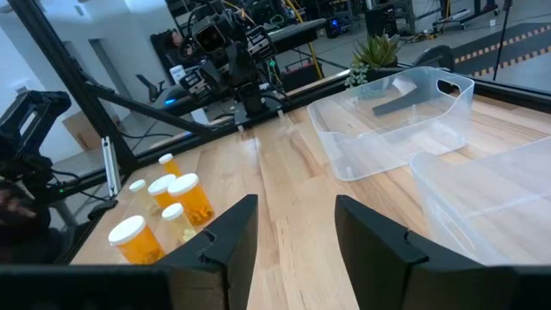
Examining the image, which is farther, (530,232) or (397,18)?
(397,18)

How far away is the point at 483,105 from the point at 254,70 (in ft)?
1.24

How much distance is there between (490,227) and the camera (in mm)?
250

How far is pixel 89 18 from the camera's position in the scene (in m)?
4.07

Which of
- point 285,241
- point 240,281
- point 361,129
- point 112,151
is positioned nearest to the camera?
point 240,281

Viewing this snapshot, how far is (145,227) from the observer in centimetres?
34.7

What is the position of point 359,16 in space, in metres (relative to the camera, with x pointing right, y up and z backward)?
(1.410, 2.339, -4.737)

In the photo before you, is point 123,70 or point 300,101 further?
point 123,70

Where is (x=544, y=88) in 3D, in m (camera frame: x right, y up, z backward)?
(0.368, 0.091, -0.385)

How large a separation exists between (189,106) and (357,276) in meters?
1.10

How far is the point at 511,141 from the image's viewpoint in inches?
13.40

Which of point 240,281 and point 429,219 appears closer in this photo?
point 240,281

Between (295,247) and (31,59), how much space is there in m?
4.66

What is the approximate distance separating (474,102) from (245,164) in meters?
0.40

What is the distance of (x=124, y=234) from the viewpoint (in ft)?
1.08

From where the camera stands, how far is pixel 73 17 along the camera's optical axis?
151.70 inches

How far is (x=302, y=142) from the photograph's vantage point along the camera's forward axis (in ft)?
1.77

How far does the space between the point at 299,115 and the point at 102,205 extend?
1.563ft

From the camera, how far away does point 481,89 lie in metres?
0.46

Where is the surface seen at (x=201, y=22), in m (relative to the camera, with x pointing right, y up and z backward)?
(-0.131, 0.234, -0.493)

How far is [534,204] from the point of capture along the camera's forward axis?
256 mm

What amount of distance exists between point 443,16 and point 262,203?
17.441 feet

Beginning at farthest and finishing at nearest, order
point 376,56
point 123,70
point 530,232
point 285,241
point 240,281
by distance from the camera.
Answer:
point 123,70, point 376,56, point 285,241, point 530,232, point 240,281
